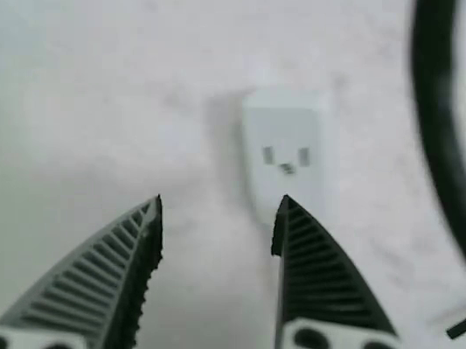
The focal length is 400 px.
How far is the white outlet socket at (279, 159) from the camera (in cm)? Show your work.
Real span: about 2.9 cm
Edges: (243, 163), (322, 155)
Span in pixels = sqrt((322 - 243)^2 + (163 - 155)^2) = 79 px
Distance from the camera = focal length * real span / span in pixels = 400 * 2.9 / 79 = 14.7 cm
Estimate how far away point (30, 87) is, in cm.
15.7
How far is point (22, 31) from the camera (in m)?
0.147
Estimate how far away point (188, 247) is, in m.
0.170
